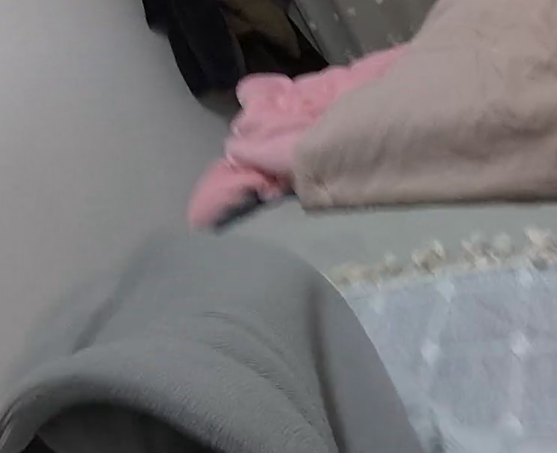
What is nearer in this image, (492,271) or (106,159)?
(492,271)

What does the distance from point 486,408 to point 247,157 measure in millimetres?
705

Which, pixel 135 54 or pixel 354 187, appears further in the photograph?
pixel 135 54

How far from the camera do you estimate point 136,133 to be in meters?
1.773

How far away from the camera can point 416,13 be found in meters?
1.847

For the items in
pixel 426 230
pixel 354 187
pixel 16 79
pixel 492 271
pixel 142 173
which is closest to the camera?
pixel 492 271

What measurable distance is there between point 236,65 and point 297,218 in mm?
1378

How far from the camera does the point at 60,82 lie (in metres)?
1.540

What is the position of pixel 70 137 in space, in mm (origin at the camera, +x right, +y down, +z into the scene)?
(-741, -355, 1537)

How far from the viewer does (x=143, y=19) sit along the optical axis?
6.286 feet

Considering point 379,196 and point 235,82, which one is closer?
point 379,196

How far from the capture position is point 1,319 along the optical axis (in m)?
1.195

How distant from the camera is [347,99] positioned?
728 millimetres

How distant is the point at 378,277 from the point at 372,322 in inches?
2.99

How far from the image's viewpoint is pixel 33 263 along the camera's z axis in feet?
4.346

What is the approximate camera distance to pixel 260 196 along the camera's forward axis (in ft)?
2.819

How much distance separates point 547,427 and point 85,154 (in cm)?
164.6

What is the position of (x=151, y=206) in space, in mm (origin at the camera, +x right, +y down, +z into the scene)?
(-485, -92, 1744)

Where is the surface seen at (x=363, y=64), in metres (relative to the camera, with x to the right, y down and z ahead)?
(0.177, -0.371, 0.987)

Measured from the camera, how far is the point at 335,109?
0.734 m

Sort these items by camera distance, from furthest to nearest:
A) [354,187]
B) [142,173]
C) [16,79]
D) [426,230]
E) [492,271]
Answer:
[142,173]
[16,79]
[354,187]
[426,230]
[492,271]

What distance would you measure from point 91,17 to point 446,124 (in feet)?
5.622

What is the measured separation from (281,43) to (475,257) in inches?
69.66
